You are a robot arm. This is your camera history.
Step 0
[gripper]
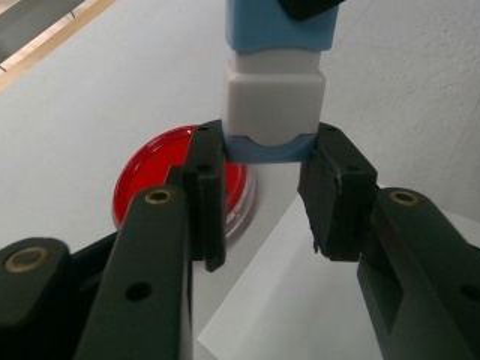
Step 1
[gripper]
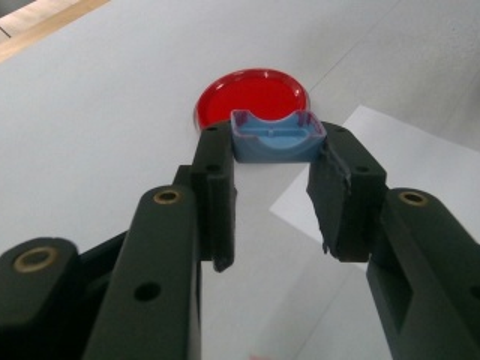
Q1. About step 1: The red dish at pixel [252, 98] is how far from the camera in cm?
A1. 22.8 centimetres

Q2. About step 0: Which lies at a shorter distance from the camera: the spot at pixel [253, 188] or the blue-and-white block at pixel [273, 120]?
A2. The blue-and-white block at pixel [273, 120]

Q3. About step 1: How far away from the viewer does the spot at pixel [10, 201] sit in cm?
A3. 22.1 centimetres

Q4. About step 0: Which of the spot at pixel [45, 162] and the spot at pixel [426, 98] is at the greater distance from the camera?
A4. The spot at pixel [45, 162]

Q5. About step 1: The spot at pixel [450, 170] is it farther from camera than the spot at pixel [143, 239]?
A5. Yes

